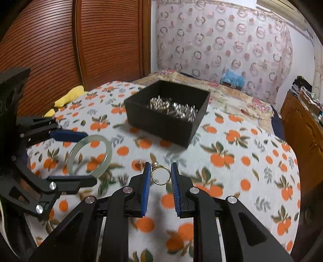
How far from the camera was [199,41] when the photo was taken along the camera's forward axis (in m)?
1.472

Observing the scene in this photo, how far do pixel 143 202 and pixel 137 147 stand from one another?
0.455 feet

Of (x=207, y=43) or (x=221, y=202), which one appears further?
(x=207, y=43)

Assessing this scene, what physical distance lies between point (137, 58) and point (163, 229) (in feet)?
4.624

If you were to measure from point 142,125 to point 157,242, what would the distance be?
19.0 centimetres

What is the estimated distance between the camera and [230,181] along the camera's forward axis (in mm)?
156

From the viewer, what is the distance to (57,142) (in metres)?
0.210

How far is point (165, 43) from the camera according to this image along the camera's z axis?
68.75 inches

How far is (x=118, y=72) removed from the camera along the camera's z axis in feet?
3.319

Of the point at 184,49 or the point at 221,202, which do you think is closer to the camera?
the point at 221,202

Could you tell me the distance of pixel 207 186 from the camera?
0.510ft

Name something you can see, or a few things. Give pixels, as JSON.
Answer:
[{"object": "ring", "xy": [160, 175]}]

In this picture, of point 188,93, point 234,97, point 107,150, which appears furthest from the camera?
point 234,97

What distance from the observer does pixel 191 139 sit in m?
0.199

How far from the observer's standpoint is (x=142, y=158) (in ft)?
0.625

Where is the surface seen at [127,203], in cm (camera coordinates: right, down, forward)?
(-2.1, 4.3, 6.9)

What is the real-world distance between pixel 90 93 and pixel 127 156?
12.96 inches

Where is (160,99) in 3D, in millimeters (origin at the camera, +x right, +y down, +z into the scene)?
(1, -86, 282)
